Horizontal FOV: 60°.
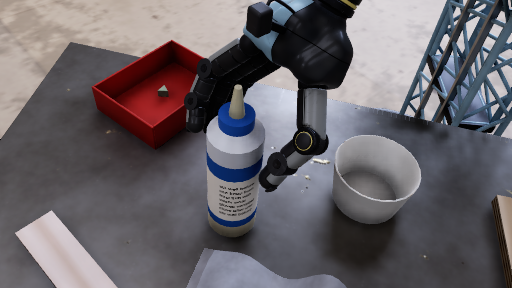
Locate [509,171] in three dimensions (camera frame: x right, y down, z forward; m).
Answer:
(0.410, 0.044, 0.721)

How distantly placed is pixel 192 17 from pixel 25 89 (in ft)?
3.149

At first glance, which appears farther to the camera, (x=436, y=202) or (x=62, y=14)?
(x=62, y=14)

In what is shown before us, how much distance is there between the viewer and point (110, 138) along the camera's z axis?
27.98 inches

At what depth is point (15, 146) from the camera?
2.252ft

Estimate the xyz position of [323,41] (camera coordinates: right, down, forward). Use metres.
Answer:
(0.066, -0.100, 0.437)

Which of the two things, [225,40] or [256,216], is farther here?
[225,40]

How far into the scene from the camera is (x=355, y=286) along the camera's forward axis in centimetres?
57.0

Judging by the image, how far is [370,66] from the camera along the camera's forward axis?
2.310 metres

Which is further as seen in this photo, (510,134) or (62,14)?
(62,14)

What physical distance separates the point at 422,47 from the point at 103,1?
1.814 meters

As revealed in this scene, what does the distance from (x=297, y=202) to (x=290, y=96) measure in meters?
0.232

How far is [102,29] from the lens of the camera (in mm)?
2369

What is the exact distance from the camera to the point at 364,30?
2.534m

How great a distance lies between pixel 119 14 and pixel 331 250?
2.233 meters

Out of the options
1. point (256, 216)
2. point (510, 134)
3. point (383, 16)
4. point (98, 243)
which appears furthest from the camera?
point (383, 16)

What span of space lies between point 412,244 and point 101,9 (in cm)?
234.3

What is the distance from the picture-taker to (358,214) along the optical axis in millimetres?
621

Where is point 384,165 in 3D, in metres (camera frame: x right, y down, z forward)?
(0.195, 0.033, 0.678)

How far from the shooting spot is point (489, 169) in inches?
28.40

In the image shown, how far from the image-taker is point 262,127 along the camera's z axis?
500mm

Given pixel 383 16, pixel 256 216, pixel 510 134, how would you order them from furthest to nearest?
pixel 383 16 > pixel 510 134 > pixel 256 216

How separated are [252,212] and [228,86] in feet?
0.549
